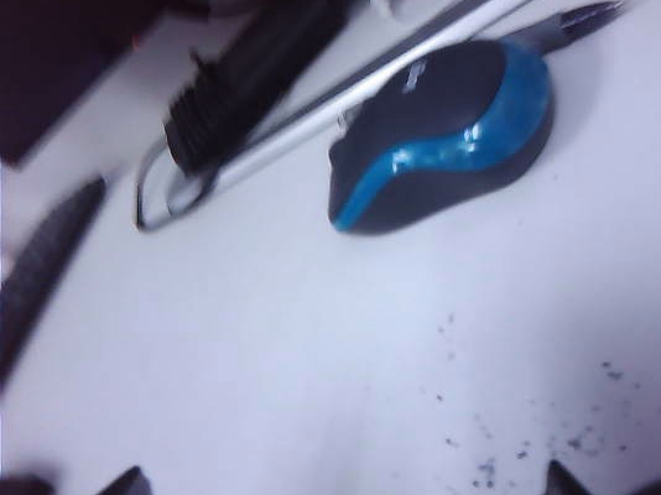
**Where does the blue-black mouse at <447, 129> sit laterally compared with the fingertips? Report lengths in centimetres. Use a full sentence.**
In the left-right direction, the blue-black mouse at <447, 129> is displaced from the claw by 2.1 centimetres to the right.

**Measured only along the gripper's pointing direction, how far away from the fingertips is the blue-black mouse at <447, 129>? Report lengths in centimetres. Use a full sentence.**
Moving straight along its axis, the tool tip reaches the level of the blue-black mouse at <447, 129> after 11.2 centimetres.

**For the hand to aim right at the blue-black mouse at <447, 129>, up or down according to its camera? Use a full sentence.**
For the jaws to point directly at the blue-black mouse at <447, 129>, the camera frame direction is up.

